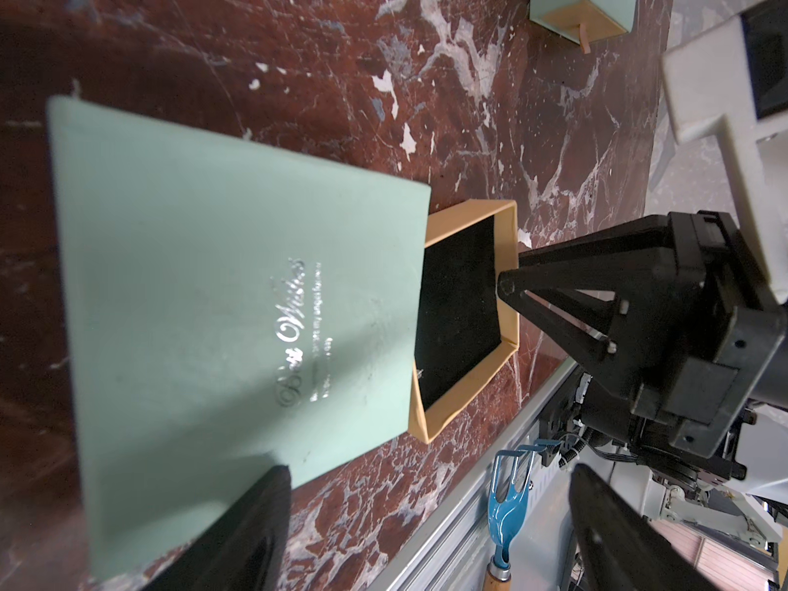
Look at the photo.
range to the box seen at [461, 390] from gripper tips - 0.090 meters.
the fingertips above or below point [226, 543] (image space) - Above.
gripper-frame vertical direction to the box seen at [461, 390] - Down.
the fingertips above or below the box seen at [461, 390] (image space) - Below.
